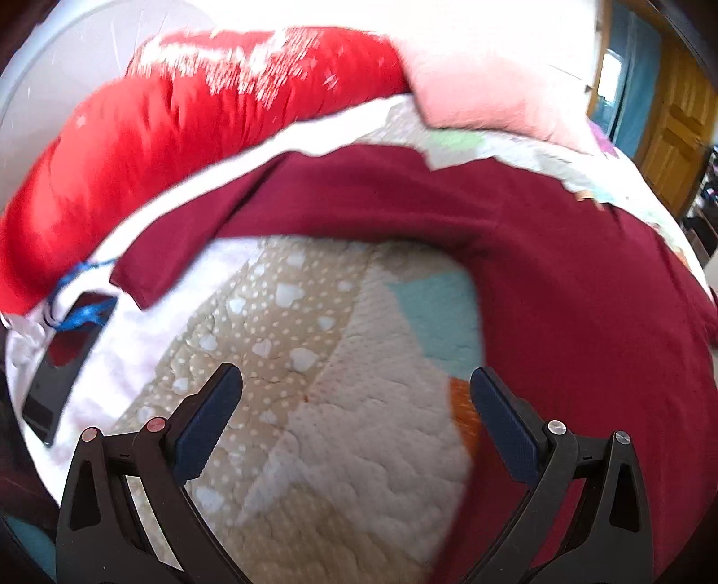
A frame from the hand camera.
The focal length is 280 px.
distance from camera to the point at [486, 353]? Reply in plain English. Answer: The photo places the point at [486, 353] at a depth of 14.2 centimeters.
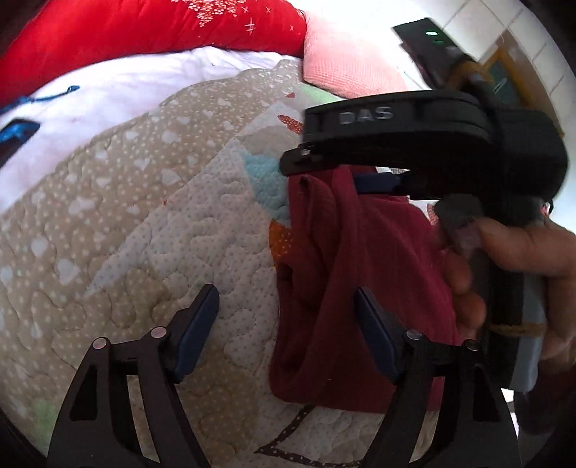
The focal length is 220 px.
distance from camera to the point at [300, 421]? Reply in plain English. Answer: The photo places the point at [300, 421] at a depth of 9.6 centimeters.
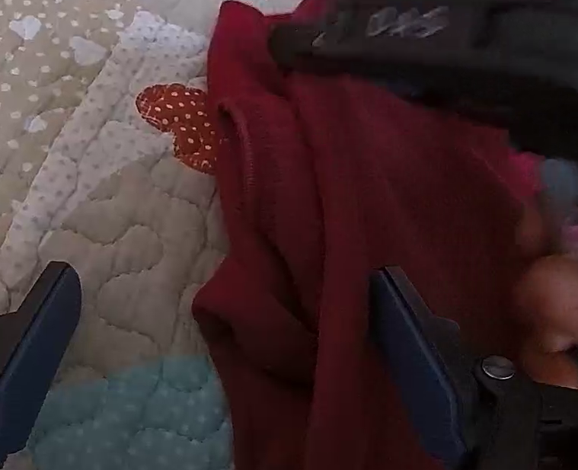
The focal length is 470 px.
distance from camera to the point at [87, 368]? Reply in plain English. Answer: The photo places the point at [87, 368] at a depth of 10.9 centimeters.
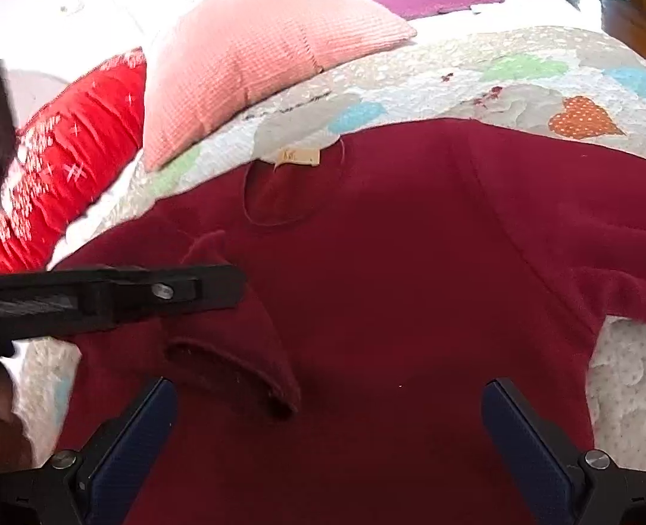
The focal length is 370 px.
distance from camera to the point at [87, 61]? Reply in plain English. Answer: The photo places the point at [87, 61] at a depth of 145.5 centimeters.
